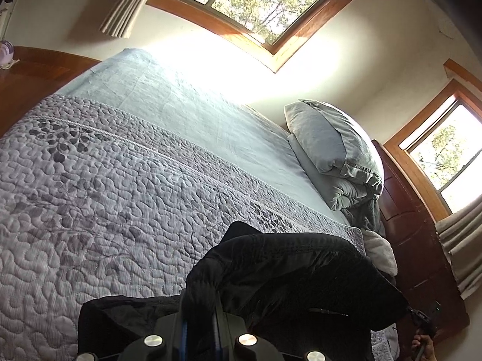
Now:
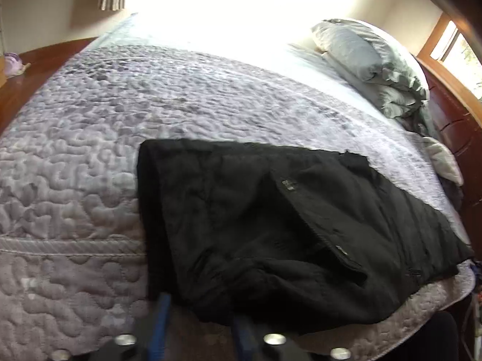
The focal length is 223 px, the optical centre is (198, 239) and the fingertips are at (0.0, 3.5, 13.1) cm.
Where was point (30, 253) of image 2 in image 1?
out of view
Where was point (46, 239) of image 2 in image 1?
[2, 358]
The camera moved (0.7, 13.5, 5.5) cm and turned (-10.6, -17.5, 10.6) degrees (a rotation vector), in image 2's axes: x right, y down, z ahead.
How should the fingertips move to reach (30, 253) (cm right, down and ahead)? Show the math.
Match in image 1: out of view, so can't triangulate
Depth by eye ~ 16.5 cm
Right of the camera ~ -15.7 cm
Down from the camera ~ 1.3 cm
Offset = (right, down, depth) - fingertips = (-15.7, 1.3, 16.5) - (0.0, 3.5, 13.1) = (-15.7, -2.2, 3.4) cm
Between the fingers? no
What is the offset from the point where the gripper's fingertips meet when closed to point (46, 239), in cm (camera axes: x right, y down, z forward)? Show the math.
Match in image 1: (2, 358)
Lens distortion: too large to triangulate
Depth by eye ~ 17.3 cm
Right of the camera ~ -14.2 cm
Down from the camera ~ 0.0 cm
Offset = (right, down, depth) - fingertips = (-14.2, 0.0, 17.3) - (0.0, 3.5, 13.1) = (-14.2, -3.5, 4.2) cm
Between the fingers? no
